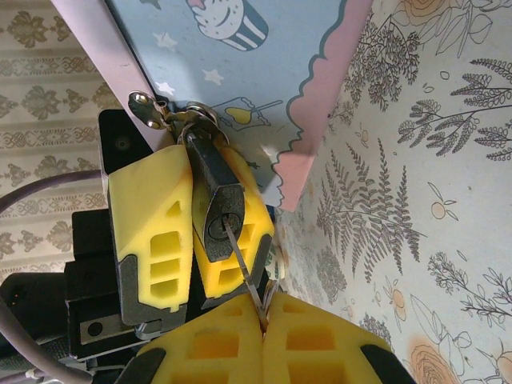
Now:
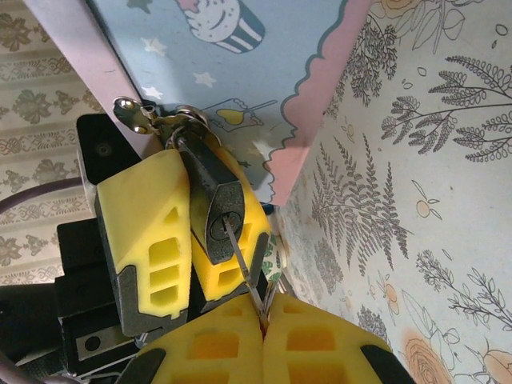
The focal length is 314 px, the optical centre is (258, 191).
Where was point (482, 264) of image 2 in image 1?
[499, 263]
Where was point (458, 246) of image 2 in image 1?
[474, 246]
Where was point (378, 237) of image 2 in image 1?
[387, 241]
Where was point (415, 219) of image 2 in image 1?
[429, 221]
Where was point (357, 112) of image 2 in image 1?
[373, 117]
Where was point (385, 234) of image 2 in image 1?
[395, 238]
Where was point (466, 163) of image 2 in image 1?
[486, 163]
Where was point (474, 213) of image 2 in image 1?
[492, 212]
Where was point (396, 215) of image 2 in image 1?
[409, 218]
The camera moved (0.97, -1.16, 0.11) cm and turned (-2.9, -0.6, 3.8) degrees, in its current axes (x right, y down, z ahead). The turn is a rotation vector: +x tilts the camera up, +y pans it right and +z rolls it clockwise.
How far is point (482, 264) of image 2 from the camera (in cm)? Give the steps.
Match in image 1: (499, 263)
Lens distortion: small
With the camera's turn undone = (499, 263) rotated by (2.9, 0.6, -3.8) degrees = (506, 231)
Disparity in y = 231 - 264 = -33 px
Pixels from centre = 231 - 191 = 40 px
Depth = (focal length * move down - pixels from centre * move ahead) / disparity = (314 * (-1.16) - 40 * 0.11) / (-33) = (-364.24 - 4.4) / (-33) = -368.64 / (-33) = 11.2 cm
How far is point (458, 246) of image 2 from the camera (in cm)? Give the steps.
Match in image 1: (474, 246)
Lens distortion: small
With the camera's turn undone = (474, 246) rotated by (2.9, 0.6, -3.8) degrees = (480, 216)
Disparity in y = 216 - 246 = -30 px
Pixels from centre = 216 - 191 = 25 px
Depth = (focal length * move down - pixels from centre * move ahead) / disparity = (314 * (-1.16) - 25 * 0.11) / (-30) = (-364.24 - 2.75) / (-30) = -366.99 / (-30) = 12.2 cm
